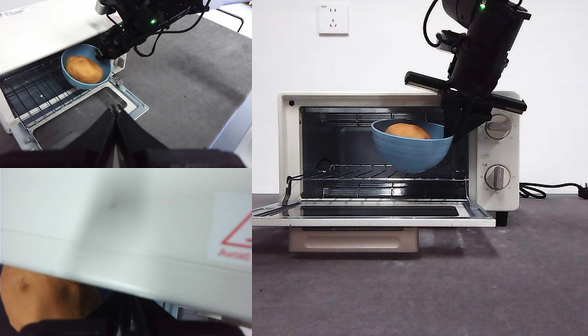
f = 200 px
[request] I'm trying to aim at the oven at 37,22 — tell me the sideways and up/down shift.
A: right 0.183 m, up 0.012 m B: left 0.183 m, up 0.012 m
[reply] B
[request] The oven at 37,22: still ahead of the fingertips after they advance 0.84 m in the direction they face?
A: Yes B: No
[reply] B
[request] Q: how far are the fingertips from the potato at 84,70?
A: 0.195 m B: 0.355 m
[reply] B
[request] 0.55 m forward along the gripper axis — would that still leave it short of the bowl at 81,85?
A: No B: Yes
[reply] A
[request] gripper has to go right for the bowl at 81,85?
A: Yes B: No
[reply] B
